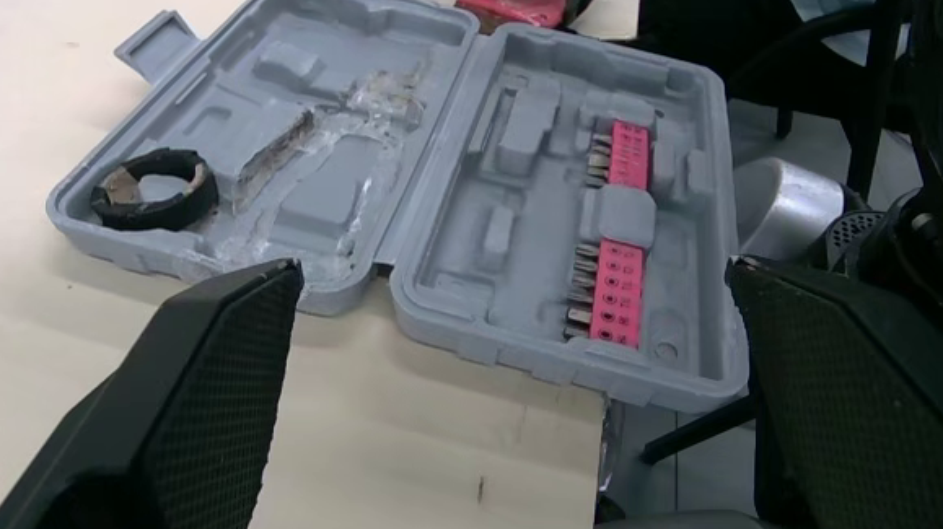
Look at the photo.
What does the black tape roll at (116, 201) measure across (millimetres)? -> 45 millimetres.
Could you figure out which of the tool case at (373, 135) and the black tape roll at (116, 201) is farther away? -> The tool case.
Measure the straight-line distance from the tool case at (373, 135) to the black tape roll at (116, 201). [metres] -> 0.106 metres.
